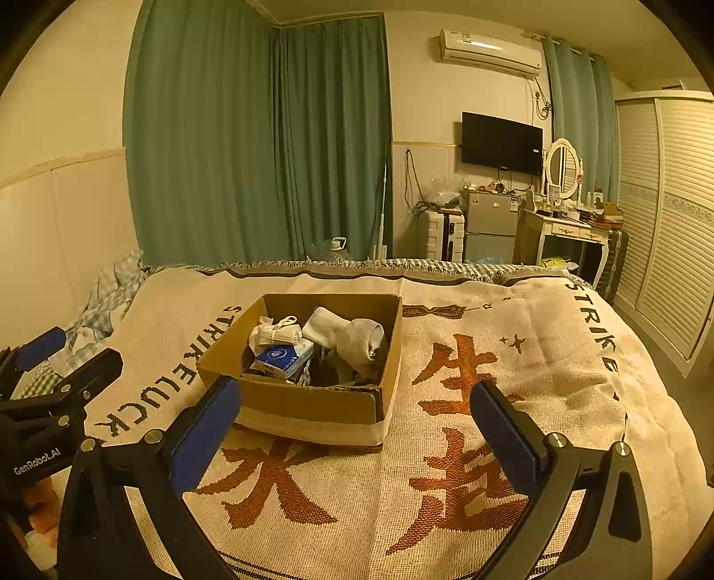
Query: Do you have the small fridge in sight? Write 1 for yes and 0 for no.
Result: 1
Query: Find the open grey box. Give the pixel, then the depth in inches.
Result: no open grey box in view
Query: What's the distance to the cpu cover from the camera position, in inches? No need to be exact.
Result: not in frame
